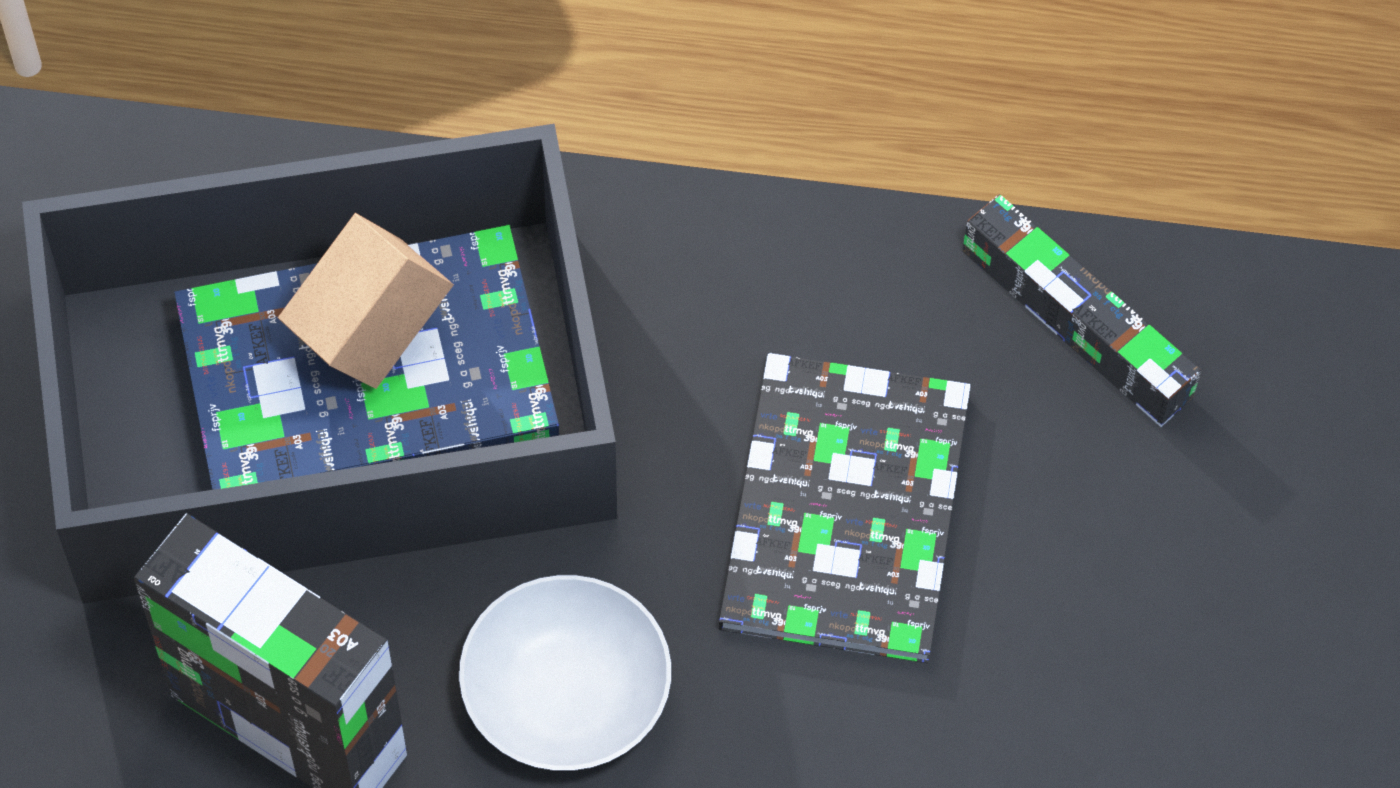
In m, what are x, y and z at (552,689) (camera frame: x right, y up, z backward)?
(-0.102, -0.204, -2.358)

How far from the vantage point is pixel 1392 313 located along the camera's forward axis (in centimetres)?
251.1

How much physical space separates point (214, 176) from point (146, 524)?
26.9cm

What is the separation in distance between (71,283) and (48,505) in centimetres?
17.2

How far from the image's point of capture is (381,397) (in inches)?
95.48

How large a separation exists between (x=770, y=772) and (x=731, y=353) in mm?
328

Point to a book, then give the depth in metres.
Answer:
(343, 418), 2.417 metres

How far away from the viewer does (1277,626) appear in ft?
7.846

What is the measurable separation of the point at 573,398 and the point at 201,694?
35.5cm

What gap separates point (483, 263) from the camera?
2478mm

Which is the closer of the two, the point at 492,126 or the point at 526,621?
the point at 526,621

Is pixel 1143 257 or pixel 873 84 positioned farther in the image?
pixel 873 84

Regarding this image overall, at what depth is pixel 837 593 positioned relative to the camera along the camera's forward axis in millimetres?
2383

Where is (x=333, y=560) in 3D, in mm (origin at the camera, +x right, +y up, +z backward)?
(-258, -117, -2401)

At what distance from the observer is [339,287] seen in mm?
2376

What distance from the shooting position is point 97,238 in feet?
8.010

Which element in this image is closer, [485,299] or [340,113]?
[485,299]

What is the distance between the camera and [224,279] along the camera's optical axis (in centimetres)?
251.0
